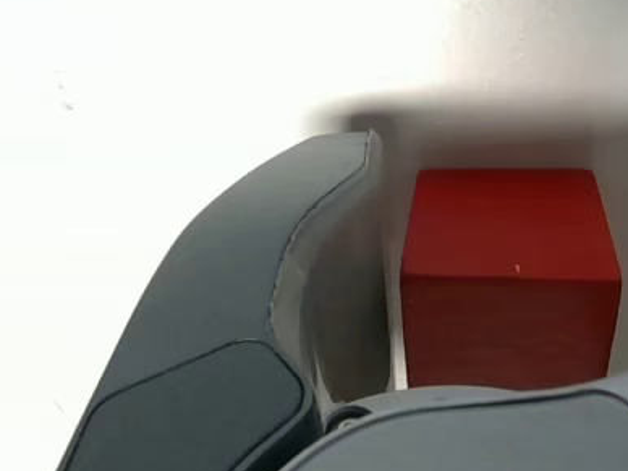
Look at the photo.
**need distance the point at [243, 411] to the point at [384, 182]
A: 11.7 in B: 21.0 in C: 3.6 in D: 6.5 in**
C: 3.6 in

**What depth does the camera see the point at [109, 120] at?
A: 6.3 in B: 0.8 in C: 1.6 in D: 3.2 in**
A: 6.3 in

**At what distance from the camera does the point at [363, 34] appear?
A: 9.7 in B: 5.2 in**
B: 5.2 in

